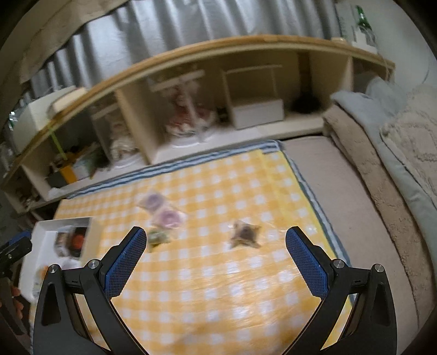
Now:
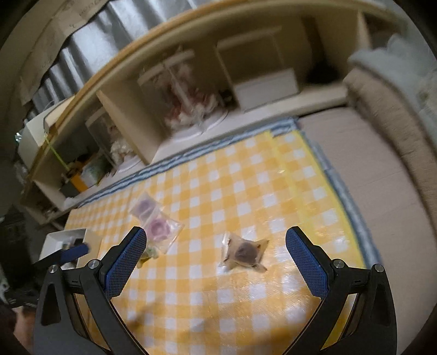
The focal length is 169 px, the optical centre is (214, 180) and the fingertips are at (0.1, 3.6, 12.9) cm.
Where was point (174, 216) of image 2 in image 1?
[182, 209]
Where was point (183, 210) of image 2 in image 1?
[190, 204]
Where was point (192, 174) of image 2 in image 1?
[197, 176]
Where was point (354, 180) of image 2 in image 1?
[321, 190]
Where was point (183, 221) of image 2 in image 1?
[191, 213]
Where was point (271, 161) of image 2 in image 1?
[260, 172]
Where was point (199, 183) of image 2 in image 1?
[203, 184]
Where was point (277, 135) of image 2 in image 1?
[266, 153]
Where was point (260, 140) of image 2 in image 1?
[252, 155]
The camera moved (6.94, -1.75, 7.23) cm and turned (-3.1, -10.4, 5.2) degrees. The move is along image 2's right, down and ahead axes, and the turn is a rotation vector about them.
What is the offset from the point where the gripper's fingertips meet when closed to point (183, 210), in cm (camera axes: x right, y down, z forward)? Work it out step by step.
Match in image 1: (190, 204)
Lens distortion: small
Without the rotation = (190, 204) rotated by (3.1, 10.4, -5.2) degrees = (223, 195)
Disparity in x = 223 - 183 = 40 px
Pixels from centre = 223 - 214 = 9 px
Depth = (focal length * move right - pixels from centre * move ahead) / disparity = (169 * 6.94 - 9 * 7.23) / 40 = (1172.86 - 65.07) / 40 = 1107.79 / 40 = 27.7 cm
Right of the camera ≈ -5.2 cm
Down from the camera ≈ 5.0 cm
From the fingertips = (right, down, depth) - fingertips = (-5.2, 5.0, 27.7) - (0.1, 3.6, 12.9) = (-5.3, 1.4, 14.8) cm
Between the fingers? no
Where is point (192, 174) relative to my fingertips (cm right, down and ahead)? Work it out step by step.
Match in image 1: (197, 176)
Lens distortion: small
Without the rotation = (197, 176) rotated by (3.1, 10.4, -5.2) degrees = (227, 167)
Disparity in x = 227 - 192 = 35 px
Pixels from centre = 227 - 214 = 13 px
Depth = (focal length * move right - pixels from centre * move ahead) / disparity = (169 * 6.94 - 13 * 7.23) / 35 = (1172.86 - 93.99) / 35 = 1078.87 / 35 = 30.8 cm
Right of the camera = (x - centre x) * depth / focal length = (192 - 214) * 30.8 / 169 = -4.0 cm
Down from the camera = (y - centre y) * depth / focal length = (174 - 180) * 30.8 / 169 = -1.1 cm
From the fingertips = (right, down, depth) - fingertips = (-4.0, -1.1, 30.8) - (0.1, 3.6, 12.9) = (-4.1, -4.7, 17.9) cm
Between the fingers? no
